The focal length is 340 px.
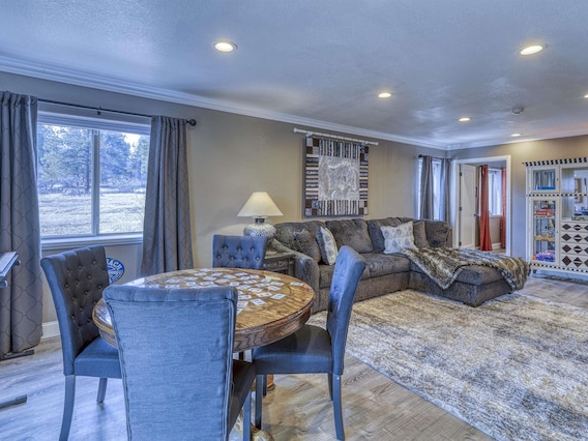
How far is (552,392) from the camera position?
225 cm

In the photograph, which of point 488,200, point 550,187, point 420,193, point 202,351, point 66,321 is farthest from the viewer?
point 488,200

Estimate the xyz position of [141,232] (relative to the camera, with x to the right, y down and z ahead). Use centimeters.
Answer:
(-163, 13, 355)

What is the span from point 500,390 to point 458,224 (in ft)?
17.4

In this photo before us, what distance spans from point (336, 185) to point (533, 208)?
11.0 feet

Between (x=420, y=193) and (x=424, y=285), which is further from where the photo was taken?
(x=420, y=193)

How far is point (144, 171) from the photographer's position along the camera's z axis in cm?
358

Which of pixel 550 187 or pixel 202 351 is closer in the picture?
pixel 202 351

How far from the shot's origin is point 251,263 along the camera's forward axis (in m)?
2.85

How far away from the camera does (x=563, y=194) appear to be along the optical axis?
5.30 metres

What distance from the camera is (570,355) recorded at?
278 centimetres

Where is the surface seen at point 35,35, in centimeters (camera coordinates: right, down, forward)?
(-184, -131, 235)

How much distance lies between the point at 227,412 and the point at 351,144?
15.5 feet

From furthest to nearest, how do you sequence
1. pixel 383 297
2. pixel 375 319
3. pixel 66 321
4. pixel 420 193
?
pixel 420 193, pixel 383 297, pixel 375 319, pixel 66 321

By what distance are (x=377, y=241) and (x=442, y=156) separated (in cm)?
308

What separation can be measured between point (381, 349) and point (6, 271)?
274 cm

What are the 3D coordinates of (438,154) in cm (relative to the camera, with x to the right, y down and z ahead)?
(293, -134, 690)

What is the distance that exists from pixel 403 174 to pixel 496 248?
3808 mm

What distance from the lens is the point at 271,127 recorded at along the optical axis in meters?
4.49

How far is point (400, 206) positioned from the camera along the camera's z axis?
20.5 feet

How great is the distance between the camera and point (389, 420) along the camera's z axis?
1980mm

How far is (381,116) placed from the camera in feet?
15.1

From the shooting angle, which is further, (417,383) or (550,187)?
(550,187)
